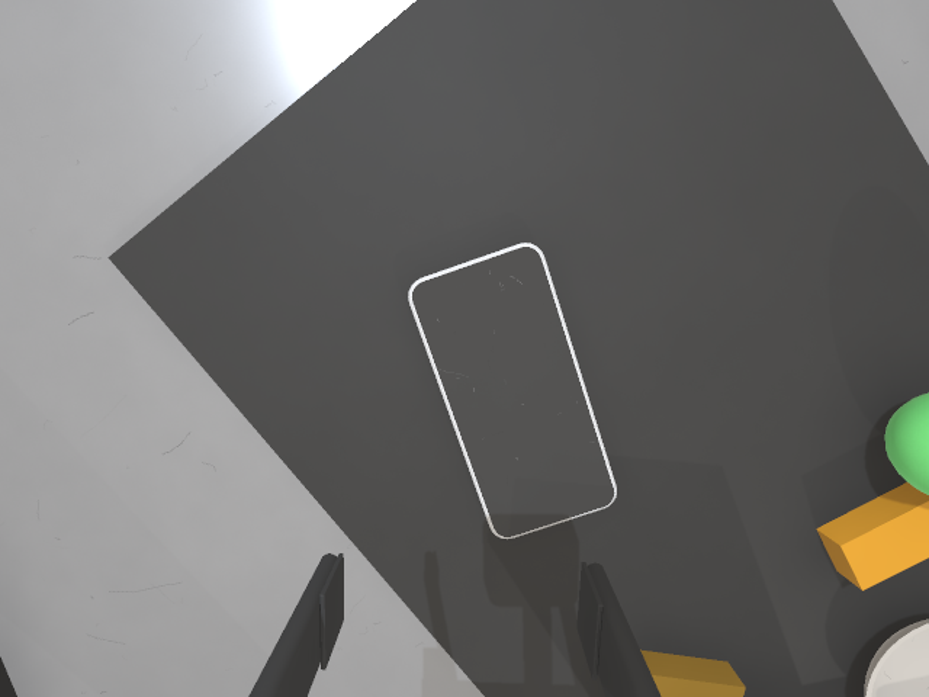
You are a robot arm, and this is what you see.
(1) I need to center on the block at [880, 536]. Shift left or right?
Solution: right
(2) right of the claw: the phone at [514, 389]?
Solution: yes
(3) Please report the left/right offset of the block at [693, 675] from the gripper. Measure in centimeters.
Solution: 13 centimeters to the right
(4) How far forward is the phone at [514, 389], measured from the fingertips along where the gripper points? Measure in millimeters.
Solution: approx. 127 millimeters
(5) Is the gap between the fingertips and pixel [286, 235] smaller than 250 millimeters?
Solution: yes
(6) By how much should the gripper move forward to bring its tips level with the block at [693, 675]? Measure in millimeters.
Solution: approx. 122 millimeters
